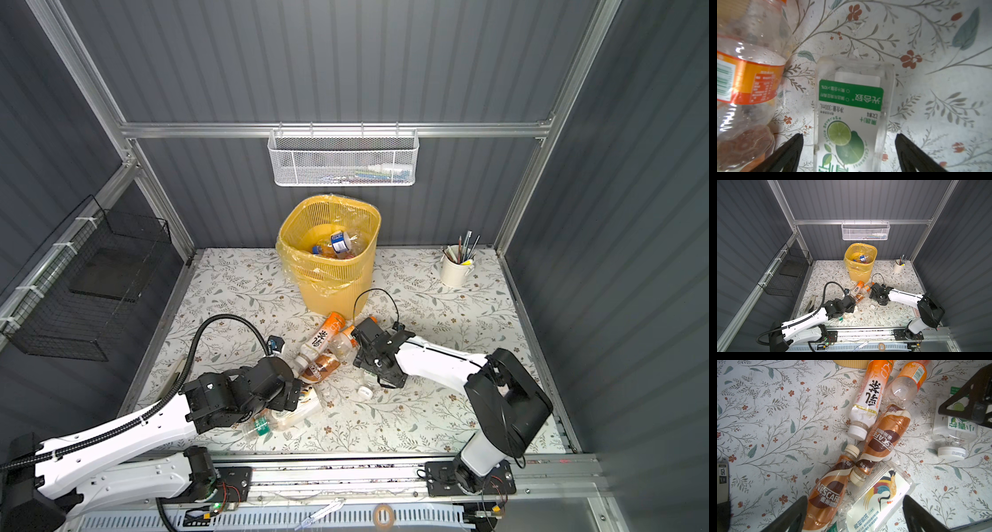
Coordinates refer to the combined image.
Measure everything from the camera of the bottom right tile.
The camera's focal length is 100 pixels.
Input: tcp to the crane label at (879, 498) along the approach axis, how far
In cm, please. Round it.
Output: ~4cm.
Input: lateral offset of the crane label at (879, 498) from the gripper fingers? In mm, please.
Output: 41mm right.
